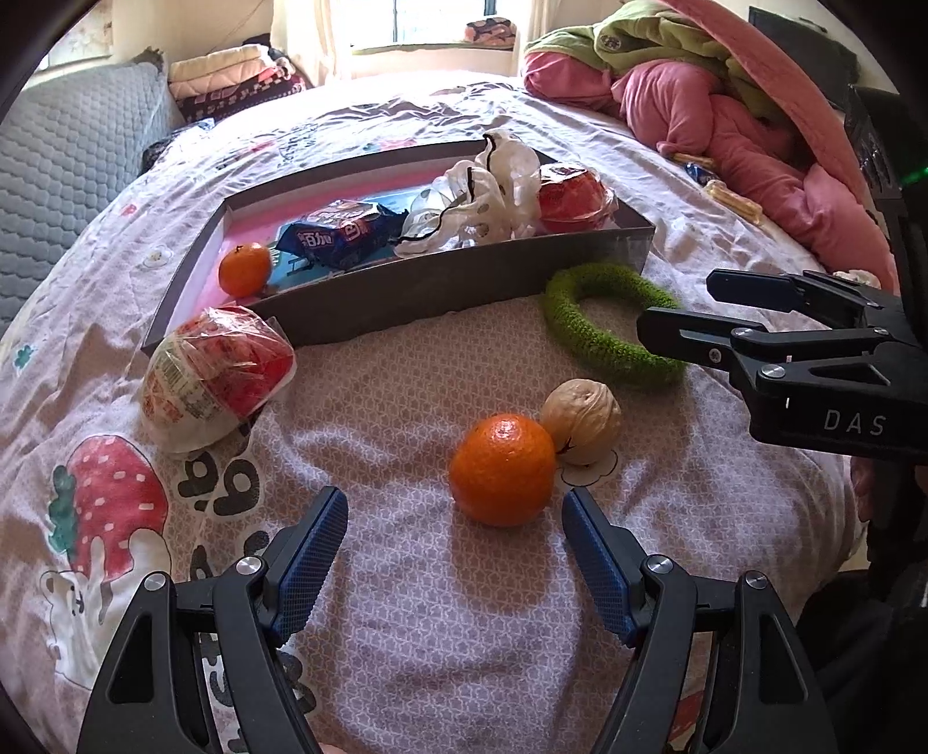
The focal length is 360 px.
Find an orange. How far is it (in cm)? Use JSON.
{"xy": [500, 475], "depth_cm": 10.7}
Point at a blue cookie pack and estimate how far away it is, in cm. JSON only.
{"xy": [346, 231], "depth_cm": 18.2}
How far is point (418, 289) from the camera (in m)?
0.164
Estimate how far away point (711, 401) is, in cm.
14.9
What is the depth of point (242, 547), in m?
0.111
